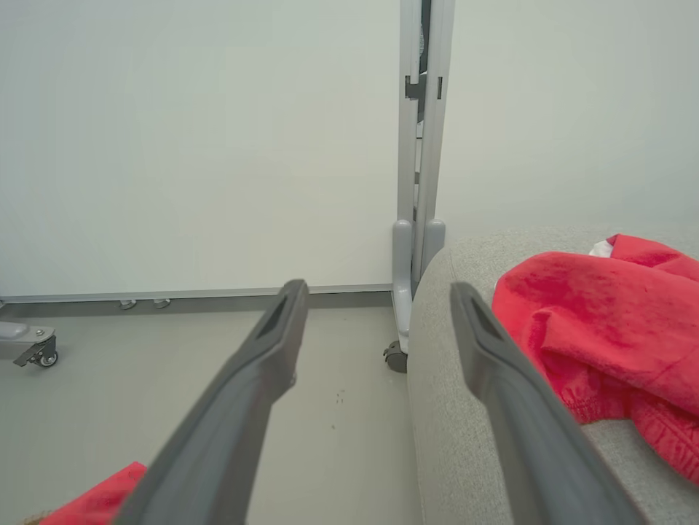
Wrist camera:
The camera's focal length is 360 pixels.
Going by depth from the camera, is the surface at (617,200) the nearer one relative to the surface at (279,454)? Return a boolean. Answer: false
Going by depth from the camera, is the surface at (509,126) the nearer one relative to the surface at (638,426)? Return a boolean. Answer: false
Going by depth from the camera, is the surface at (506,31) the nearer one relative to the surface at (654,174)? Return a boolean. Answer: true
From this vantage point, how far off is the surface at (94,381) in mm? Leave out the unit. Answer: 715
I'd like to know the distance between the surface at (638,426) and the surface at (279,454). Report lengths in mm. Leave out the unit. Answer: 510
Not the pixel distance, the real one: how far is the surface at (94,381) from the surface at (617,200) in mm? Leave out the unit. Answer: 1111
How far apart are the surface at (654,174) and the surface at (509,126) in real space, point to point in mm? Leave out the unit. Answer: 321
